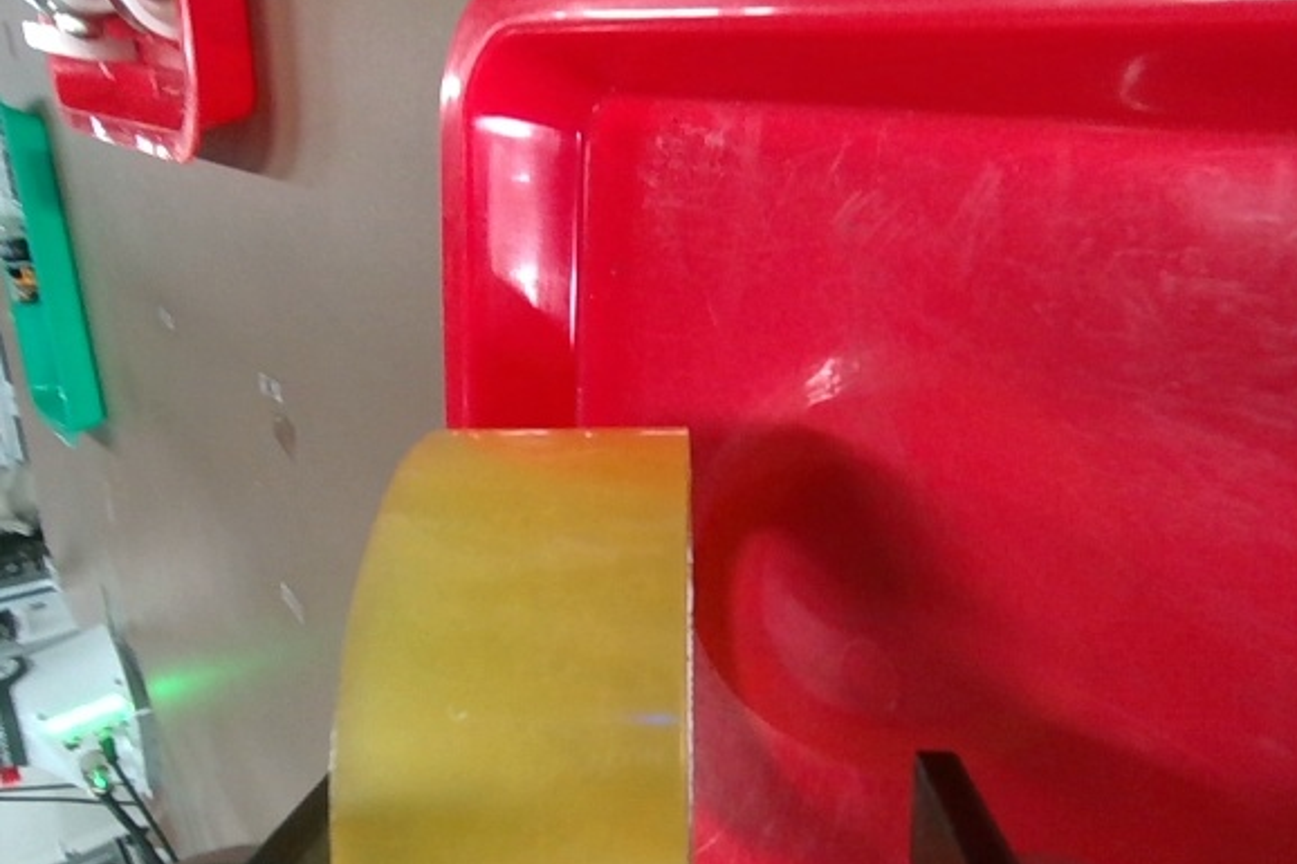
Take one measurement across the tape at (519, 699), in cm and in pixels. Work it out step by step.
True size ≈ 4.8 cm
Opposite edges: (337, 710), (690, 710)
Size in pixels = 690 - 337 = 353 px
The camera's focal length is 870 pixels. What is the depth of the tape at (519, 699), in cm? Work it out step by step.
Distance from the camera = focal length * true size / size in pixels = 870 * 4.8 / 353 = 11.8 cm
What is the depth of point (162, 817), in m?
1.112
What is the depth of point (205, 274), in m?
0.505
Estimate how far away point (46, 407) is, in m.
0.955
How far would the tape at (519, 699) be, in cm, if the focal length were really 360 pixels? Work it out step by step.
Distance from the camera = focal length * true size / size in pixels = 360 * 4.8 / 353 = 4.9 cm
